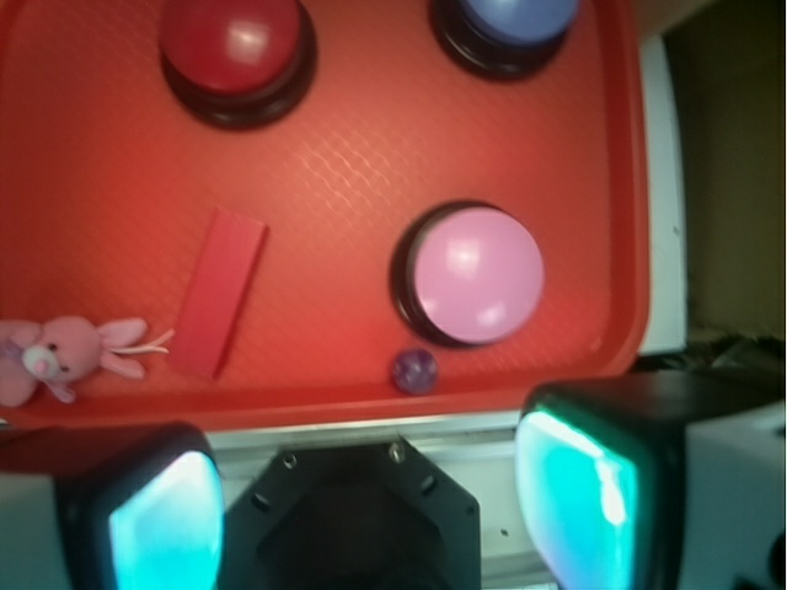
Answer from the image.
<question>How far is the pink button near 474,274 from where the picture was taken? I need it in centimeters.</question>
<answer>It's 20.9 centimeters away.</answer>
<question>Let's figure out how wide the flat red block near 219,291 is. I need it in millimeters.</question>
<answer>Close to 30 millimeters.</answer>
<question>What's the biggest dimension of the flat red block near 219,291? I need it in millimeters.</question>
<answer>91 millimeters or so.</answer>
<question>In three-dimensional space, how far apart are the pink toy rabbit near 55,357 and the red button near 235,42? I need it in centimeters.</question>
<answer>Somewhere around 18.1 centimeters.</answer>
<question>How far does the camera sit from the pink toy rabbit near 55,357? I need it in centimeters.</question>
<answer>About 19.6 centimeters from the camera.</answer>
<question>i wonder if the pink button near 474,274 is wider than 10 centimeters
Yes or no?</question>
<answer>no</answer>
